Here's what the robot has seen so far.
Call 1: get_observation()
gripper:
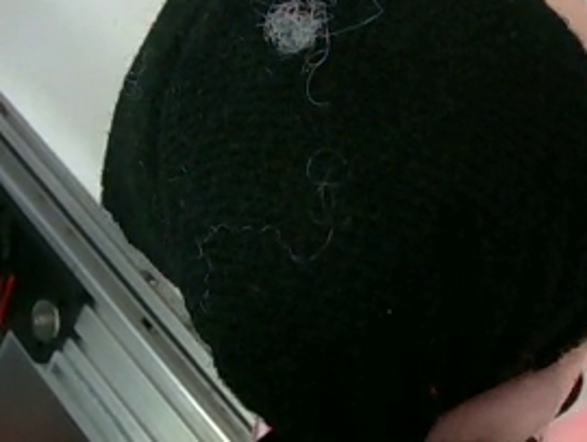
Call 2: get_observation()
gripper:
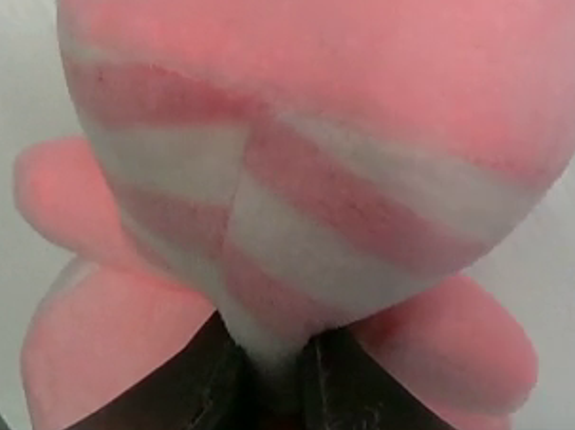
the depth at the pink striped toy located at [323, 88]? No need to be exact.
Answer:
about 97 mm
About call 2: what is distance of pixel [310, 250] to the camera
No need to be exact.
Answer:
about 108 mm
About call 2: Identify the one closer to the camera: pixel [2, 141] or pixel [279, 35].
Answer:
pixel [279, 35]
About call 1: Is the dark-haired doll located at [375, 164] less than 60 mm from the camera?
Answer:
no
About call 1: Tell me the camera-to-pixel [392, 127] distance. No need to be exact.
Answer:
about 94 mm
